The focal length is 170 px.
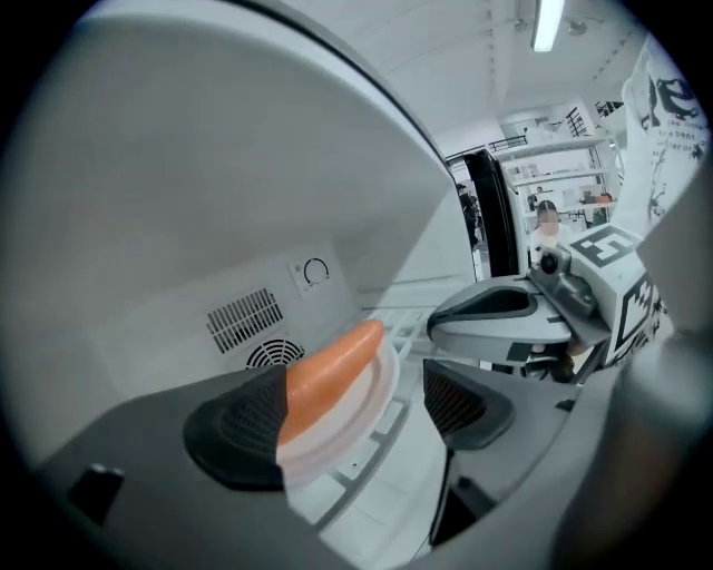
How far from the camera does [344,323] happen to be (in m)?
0.289

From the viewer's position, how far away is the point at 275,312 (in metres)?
0.202

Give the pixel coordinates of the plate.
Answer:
[374, 384]

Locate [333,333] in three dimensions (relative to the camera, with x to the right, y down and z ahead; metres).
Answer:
(-0.040, 0.084, 0.268)

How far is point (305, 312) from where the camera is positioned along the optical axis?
236 mm

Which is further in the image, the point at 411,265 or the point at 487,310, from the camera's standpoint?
the point at 411,265

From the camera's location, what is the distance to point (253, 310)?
7.12 inches

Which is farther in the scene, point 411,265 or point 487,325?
point 411,265

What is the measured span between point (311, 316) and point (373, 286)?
10.9 centimetres

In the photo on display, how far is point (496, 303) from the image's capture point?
12.3 cm

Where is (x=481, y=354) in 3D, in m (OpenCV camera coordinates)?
(0.092, 0.054, 0.103)

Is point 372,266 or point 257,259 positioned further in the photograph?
point 372,266

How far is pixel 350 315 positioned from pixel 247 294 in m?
0.175

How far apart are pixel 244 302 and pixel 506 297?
26.9cm

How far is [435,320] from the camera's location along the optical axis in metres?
0.131

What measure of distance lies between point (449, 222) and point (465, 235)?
2.4cm

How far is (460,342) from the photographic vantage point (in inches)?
4.32

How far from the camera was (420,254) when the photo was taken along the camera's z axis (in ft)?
0.680
